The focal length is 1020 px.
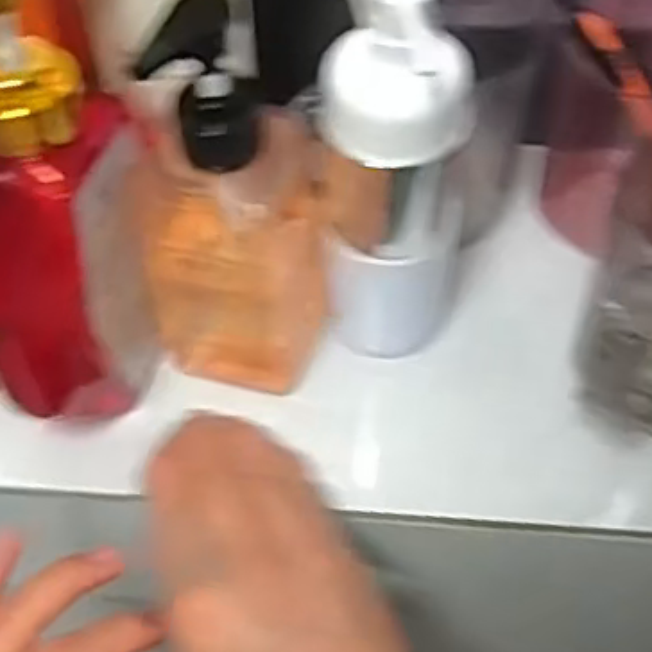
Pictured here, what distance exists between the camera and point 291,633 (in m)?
0.328

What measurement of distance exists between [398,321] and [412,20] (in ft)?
0.499

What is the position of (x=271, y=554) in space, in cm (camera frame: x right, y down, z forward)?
(-1.9, 7.5, 34.2)

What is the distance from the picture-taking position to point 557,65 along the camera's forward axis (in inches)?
15.82

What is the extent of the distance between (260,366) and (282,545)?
0.342ft

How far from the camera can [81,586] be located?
0.337 metres

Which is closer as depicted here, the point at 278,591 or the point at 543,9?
the point at 278,591

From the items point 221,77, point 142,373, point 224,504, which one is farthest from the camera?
point 142,373

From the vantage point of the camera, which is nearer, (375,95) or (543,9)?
(375,95)

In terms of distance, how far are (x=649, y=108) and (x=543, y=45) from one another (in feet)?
0.172

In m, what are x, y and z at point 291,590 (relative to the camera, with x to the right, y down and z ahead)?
(-0.012, 0.085, 0.336)

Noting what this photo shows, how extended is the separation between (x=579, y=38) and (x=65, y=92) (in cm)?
20.3

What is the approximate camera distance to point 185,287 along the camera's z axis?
40.9 cm

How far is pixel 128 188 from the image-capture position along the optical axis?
352 mm

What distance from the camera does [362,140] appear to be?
0.330m

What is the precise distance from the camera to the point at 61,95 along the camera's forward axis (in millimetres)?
309

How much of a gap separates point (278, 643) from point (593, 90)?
24.2cm

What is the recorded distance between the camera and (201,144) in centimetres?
33.2

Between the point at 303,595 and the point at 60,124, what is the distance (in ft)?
0.561

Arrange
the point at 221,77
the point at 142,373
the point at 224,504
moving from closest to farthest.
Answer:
the point at 221,77 → the point at 224,504 → the point at 142,373

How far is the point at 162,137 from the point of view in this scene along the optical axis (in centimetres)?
35.9

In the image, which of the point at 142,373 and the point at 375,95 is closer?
the point at 375,95

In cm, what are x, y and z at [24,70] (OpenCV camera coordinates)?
(-9.4, -7.9, 30.5)
